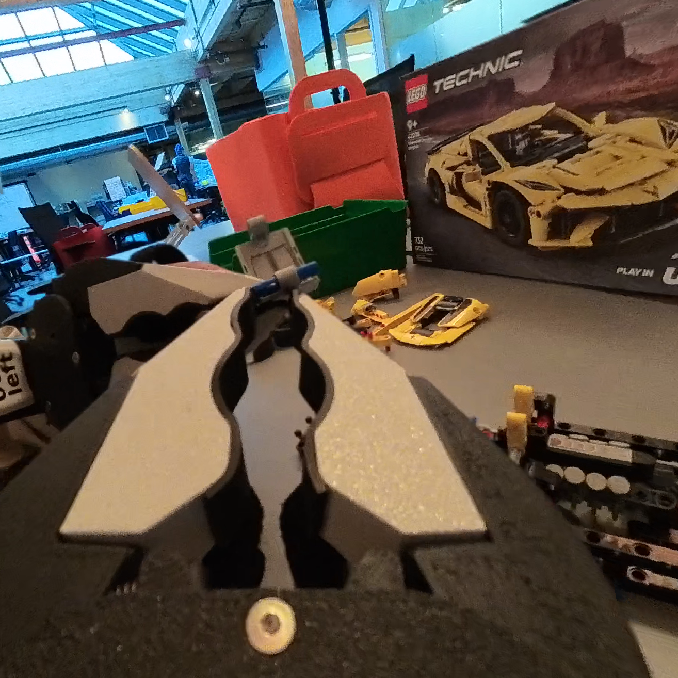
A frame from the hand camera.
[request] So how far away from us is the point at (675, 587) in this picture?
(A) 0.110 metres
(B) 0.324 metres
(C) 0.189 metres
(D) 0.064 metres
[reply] C
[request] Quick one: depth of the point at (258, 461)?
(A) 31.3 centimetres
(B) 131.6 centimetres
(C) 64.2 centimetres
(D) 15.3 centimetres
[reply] A
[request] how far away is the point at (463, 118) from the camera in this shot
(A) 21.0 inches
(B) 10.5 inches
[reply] A
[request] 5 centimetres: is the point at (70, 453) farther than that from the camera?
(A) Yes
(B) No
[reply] A
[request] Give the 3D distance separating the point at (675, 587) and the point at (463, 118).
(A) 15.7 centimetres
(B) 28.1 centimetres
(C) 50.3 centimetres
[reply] C
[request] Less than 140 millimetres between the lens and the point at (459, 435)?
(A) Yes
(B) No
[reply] A
